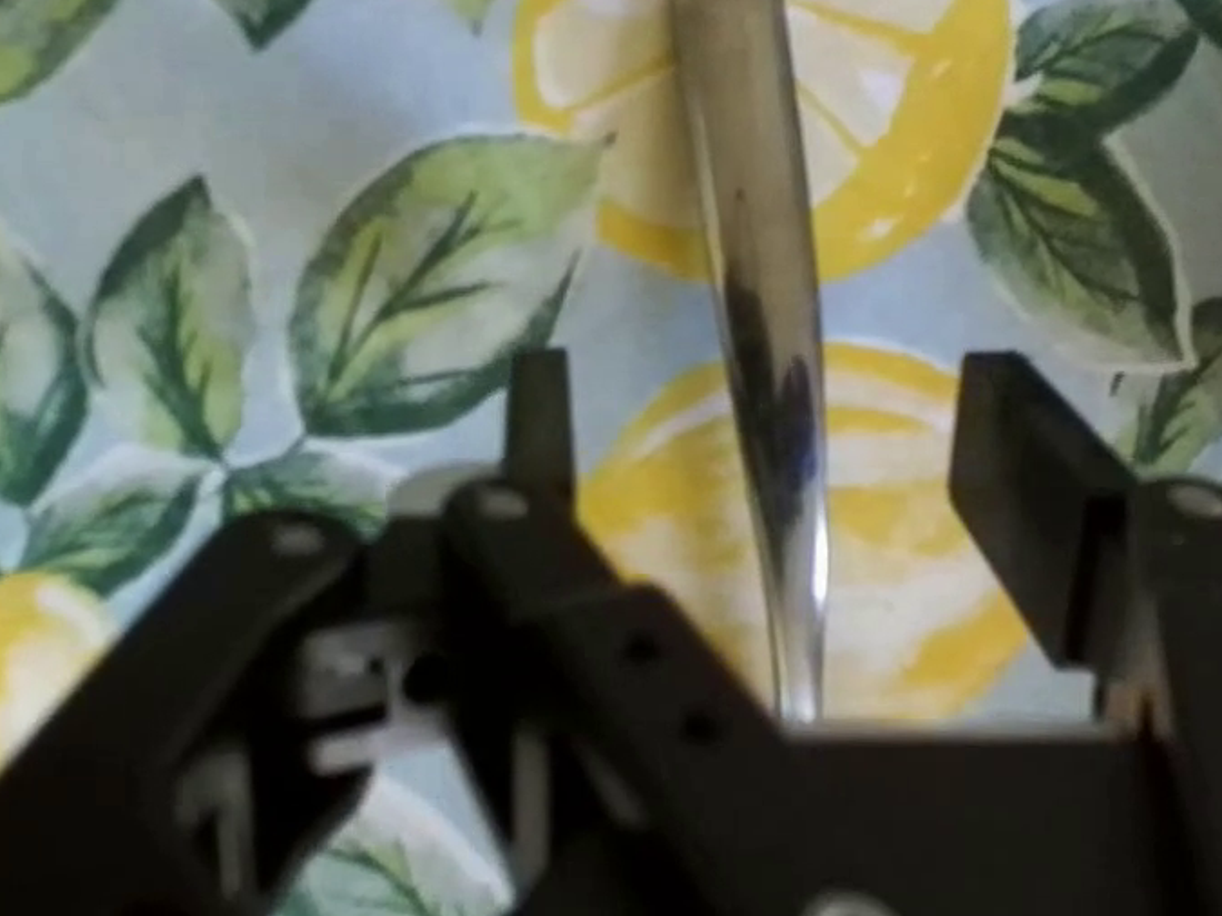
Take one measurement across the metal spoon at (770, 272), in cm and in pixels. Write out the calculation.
Actual size ≈ 1.5 cm
Endpoints: (711, 279), (816, 268)
Size in the image = √((816 − 711)² + (279 − 268)²) = 106 px
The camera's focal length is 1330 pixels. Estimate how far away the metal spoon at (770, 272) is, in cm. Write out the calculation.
Distance from the camera = focal length × actual size ÷ size in the image = 1330 × 1.5 ÷ 106 = 18.8 cm
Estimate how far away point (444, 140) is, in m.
0.184
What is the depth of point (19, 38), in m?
0.173
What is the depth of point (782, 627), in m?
0.192
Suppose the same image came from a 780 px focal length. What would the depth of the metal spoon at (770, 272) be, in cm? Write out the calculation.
Distance from the camera = focal length × actual size ÷ size in the image = 780 × 1.5 ÷ 106 = 11.0 cm
